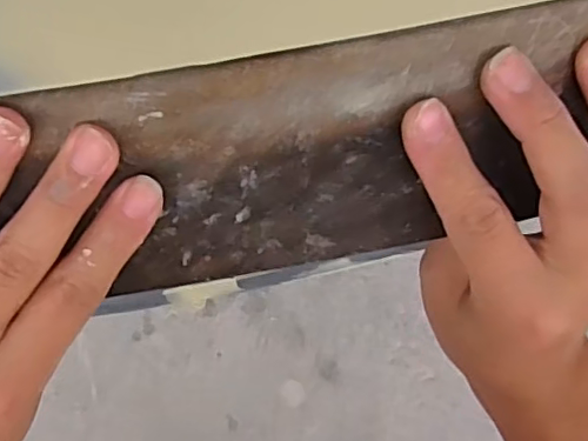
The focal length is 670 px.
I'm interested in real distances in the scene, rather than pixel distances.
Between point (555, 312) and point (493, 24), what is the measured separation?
0.102 metres

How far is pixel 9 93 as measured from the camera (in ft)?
0.652

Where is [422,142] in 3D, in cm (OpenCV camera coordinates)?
(4.2, -2.6, 22.7)

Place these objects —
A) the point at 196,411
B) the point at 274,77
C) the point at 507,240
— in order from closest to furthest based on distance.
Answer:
the point at 274,77, the point at 507,240, the point at 196,411

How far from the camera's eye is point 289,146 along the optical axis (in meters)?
0.228

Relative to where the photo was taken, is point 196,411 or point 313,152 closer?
point 313,152

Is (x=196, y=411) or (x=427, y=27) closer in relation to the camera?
(x=427, y=27)

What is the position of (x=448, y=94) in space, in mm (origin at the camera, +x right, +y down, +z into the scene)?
(51, -42, 229)

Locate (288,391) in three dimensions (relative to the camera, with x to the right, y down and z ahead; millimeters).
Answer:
(-11, 274, 1097)

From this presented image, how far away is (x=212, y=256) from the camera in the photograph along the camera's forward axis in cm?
25.2

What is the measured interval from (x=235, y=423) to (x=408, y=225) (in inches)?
35.08

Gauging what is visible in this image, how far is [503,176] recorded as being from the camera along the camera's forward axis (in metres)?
0.255

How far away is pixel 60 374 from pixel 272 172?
0.924 m

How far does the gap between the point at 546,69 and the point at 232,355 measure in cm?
91.9

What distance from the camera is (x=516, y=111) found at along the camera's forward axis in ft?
0.723

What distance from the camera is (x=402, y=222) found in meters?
0.260

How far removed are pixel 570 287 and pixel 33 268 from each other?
0.600ft

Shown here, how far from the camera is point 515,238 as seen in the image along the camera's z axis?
239 mm

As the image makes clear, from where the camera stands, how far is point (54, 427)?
3.369 ft

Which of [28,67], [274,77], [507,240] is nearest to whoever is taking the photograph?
[28,67]

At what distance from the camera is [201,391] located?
107.7 cm

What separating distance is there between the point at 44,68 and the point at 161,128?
0.041 m

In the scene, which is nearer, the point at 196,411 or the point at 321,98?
the point at 321,98
